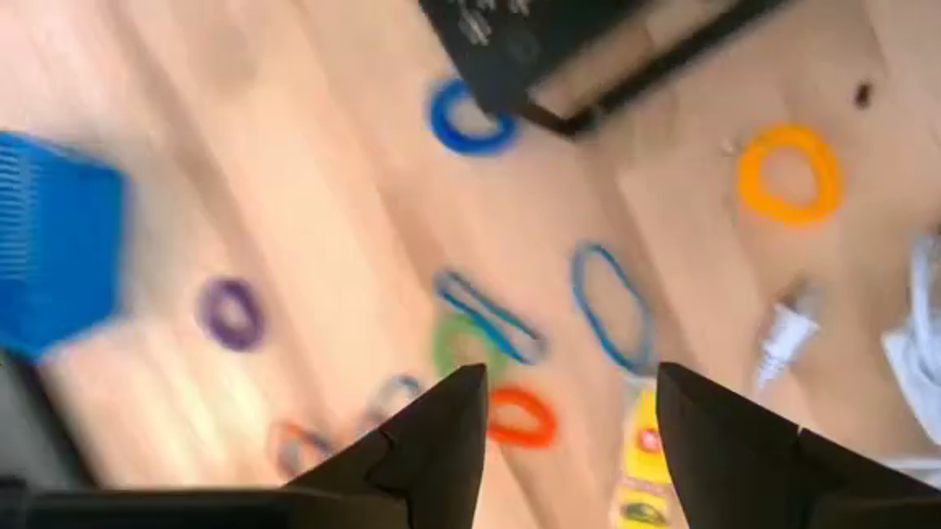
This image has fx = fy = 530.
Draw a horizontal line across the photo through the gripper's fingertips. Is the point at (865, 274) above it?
Yep.
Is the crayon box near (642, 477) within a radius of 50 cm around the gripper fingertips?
Yep.
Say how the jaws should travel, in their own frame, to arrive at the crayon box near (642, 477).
5.6 cm to the right, 14.4 cm down, 15.3 cm forward.
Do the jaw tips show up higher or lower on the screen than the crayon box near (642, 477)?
Higher.
